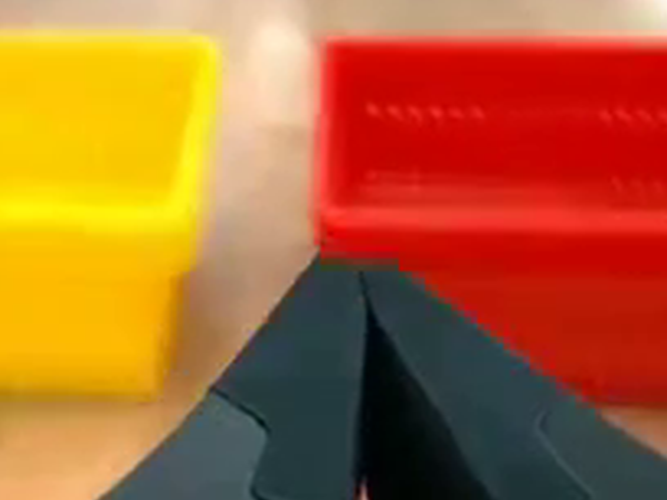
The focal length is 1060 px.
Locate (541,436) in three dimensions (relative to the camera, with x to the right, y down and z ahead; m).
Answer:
(0.013, 0.012, 0.071)

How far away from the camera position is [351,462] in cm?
6.9

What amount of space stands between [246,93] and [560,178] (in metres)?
0.160

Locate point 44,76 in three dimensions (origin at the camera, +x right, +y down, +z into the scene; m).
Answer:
(-0.100, -0.059, 0.353)

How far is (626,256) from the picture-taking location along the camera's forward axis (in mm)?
265

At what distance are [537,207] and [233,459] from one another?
0.312 meters

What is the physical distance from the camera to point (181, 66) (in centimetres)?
35.2

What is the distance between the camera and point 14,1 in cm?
55.8

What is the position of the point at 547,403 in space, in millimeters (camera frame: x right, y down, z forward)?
(15, 10, 76)

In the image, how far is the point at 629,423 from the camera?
306 mm

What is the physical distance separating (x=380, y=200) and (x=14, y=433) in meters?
0.146

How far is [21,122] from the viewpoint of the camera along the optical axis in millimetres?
361

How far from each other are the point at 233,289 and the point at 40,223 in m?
0.103

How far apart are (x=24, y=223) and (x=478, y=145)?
16.9cm

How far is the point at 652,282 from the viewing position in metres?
0.271

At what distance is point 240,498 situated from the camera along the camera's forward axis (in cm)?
6.3

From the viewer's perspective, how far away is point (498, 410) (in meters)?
0.075
